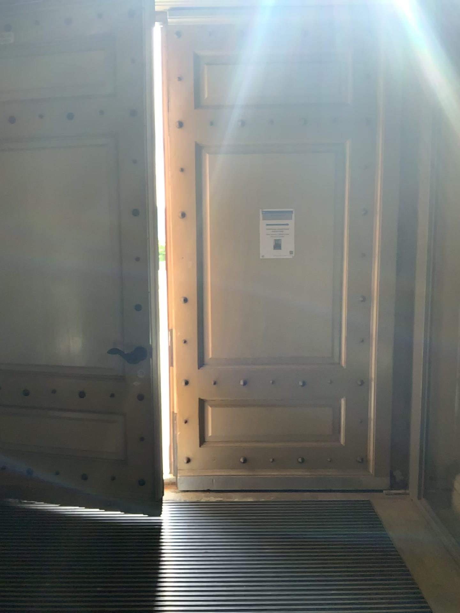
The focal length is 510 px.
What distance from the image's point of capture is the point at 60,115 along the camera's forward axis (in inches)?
112

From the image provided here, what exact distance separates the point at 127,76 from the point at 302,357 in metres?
1.90

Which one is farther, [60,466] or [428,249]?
[60,466]

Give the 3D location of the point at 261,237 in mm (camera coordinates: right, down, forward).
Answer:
(195, -382, 3121)

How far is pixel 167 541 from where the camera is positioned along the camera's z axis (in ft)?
8.89

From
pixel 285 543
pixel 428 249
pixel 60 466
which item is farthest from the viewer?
pixel 60 466

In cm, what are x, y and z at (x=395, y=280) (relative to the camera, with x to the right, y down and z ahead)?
(100, -12, 308)

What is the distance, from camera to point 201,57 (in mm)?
3016

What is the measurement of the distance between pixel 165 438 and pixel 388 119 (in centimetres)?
240

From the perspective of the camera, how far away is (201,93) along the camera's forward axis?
9.97ft

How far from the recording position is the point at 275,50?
3000 millimetres

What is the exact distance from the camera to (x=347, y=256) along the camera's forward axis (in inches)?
123

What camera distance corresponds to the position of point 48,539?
2719 mm

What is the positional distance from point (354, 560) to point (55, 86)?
2.95 metres

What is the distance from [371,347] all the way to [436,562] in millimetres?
1197

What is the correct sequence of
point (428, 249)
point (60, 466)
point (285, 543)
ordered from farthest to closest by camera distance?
point (60, 466)
point (428, 249)
point (285, 543)

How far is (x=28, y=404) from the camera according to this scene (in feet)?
10.2

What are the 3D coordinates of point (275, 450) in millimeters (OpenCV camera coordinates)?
(296, 957, 3264)

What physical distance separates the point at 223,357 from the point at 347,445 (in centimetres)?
97

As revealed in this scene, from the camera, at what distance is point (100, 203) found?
286 cm

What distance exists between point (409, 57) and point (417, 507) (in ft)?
8.60

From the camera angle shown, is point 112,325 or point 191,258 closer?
point 112,325
